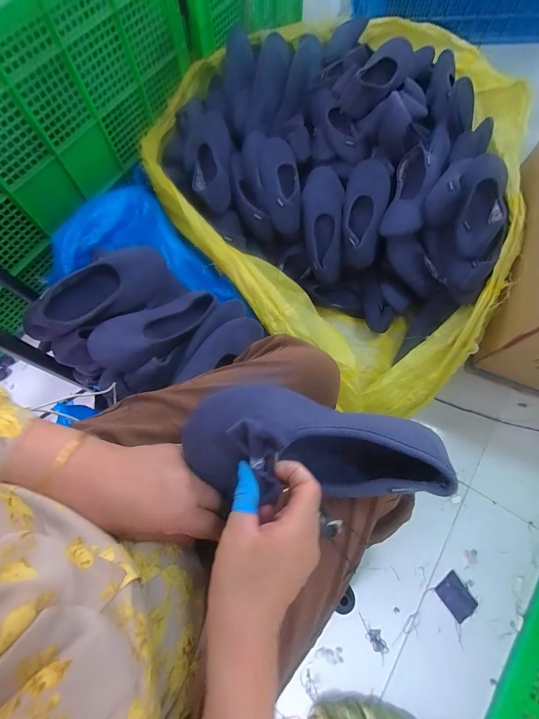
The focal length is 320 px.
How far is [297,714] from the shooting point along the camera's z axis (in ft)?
2.111

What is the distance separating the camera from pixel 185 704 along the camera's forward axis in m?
0.244

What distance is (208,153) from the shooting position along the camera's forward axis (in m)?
0.859

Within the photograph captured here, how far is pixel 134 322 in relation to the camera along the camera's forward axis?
0.589 m

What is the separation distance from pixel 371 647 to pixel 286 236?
971 millimetres

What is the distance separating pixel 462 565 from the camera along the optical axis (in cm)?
73.4

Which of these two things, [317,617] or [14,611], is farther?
[317,617]

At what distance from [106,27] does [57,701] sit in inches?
43.63

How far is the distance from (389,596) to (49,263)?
1.201 meters

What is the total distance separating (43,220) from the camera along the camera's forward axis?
2.693 ft

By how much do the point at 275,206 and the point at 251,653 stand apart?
33.54 inches

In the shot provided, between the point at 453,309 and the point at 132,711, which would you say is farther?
the point at 453,309

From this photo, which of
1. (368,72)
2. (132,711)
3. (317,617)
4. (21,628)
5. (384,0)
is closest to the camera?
(21,628)

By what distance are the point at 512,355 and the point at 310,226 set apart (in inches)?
22.66

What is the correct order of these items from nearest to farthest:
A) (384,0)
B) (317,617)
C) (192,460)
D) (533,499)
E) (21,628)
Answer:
(21,628)
(192,460)
(317,617)
(533,499)
(384,0)

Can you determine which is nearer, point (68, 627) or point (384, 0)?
point (68, 627)

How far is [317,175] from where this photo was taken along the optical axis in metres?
0.837

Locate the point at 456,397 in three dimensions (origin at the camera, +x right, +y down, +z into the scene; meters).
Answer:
(0.498, 0.100, 0.860)

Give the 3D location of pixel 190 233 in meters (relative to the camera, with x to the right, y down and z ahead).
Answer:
(-0.194, -0.309, 0.795)

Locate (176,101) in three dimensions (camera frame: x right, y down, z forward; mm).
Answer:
(-281, -780, 981)

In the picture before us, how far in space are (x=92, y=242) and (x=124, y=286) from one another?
260 mm

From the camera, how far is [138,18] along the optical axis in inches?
30.80

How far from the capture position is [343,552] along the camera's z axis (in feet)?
1.071
